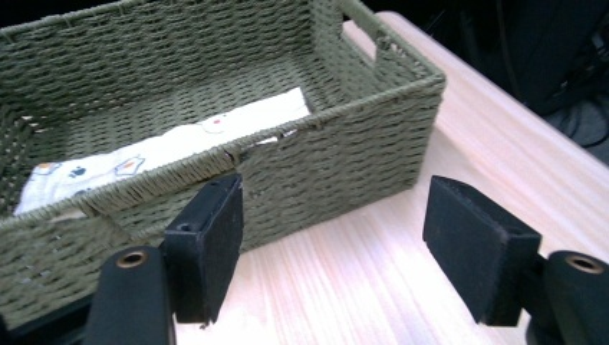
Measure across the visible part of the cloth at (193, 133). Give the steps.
Physical span ~ 28.6 cm
Edge pixels: (22, 191), (303, 97)
Span in the image = sqrt((303 - 22)**2 + (191 - 97)**2) = 296 px
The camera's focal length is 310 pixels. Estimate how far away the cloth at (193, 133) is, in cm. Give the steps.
Distance from the camera = focal length * physical span / span in the image = 310 * 28.6 / 296 = 30.0 cm
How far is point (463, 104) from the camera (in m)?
0.365
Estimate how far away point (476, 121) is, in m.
0.346
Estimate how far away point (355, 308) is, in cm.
23.6
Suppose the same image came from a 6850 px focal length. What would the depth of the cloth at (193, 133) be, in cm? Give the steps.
Distance from the camera = focal length * physical span / span in the image = 6850 * 28.6 / 296 = 661.9 cm
